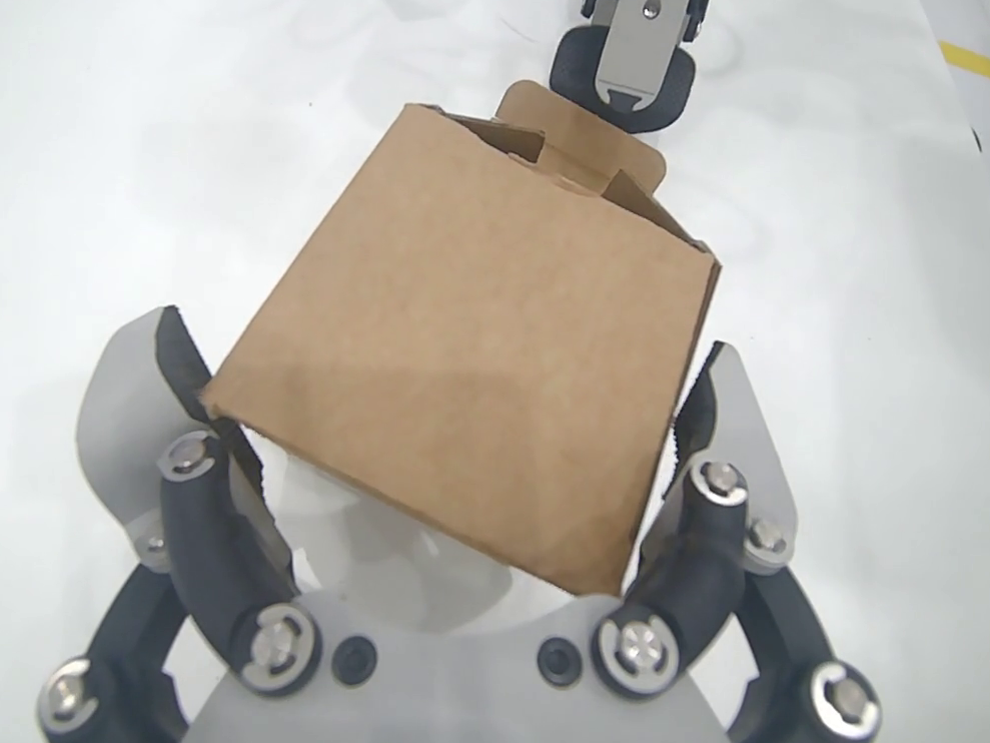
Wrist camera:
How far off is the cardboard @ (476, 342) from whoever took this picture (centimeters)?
9.7 cm.
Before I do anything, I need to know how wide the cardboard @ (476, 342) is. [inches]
3.3 in.
